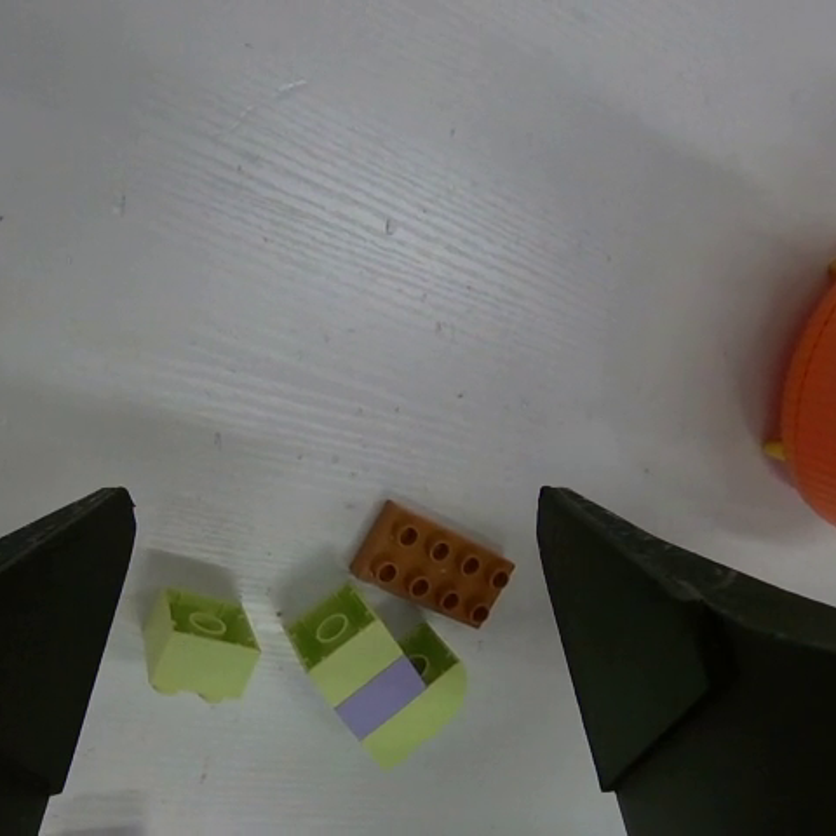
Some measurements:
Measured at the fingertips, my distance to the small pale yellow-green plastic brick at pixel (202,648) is 10cm.
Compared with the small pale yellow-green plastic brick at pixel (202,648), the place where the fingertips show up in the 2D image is higher.
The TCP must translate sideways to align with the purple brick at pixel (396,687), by 2cm to the right.
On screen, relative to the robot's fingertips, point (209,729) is lower.
